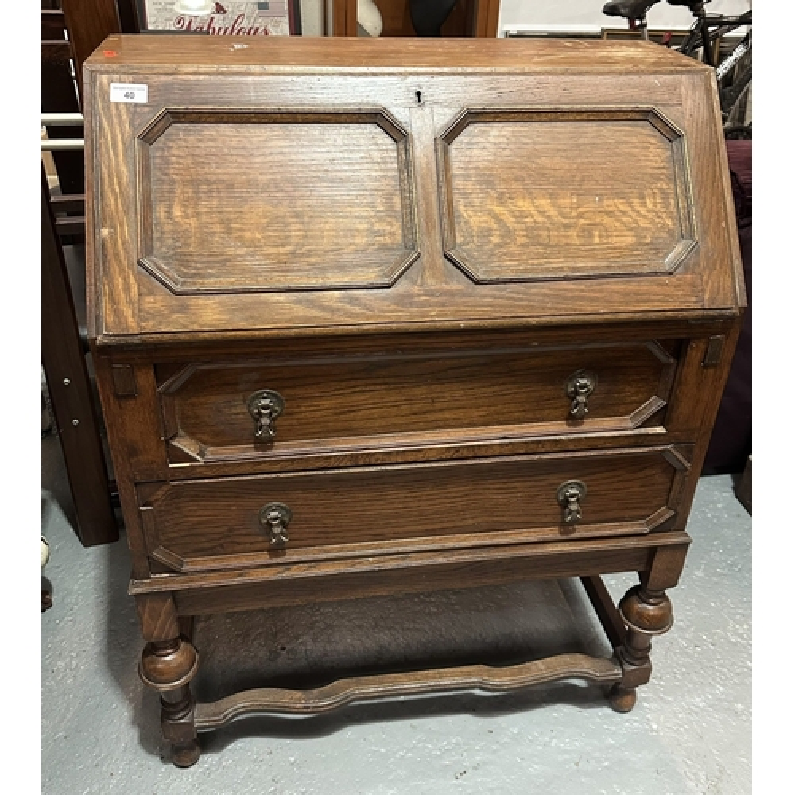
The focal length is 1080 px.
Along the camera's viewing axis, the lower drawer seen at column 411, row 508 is 145 centimeters out.
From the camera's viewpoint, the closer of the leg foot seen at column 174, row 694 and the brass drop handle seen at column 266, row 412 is the brass drop handle.
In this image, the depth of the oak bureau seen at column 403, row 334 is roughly 129 centimeters.
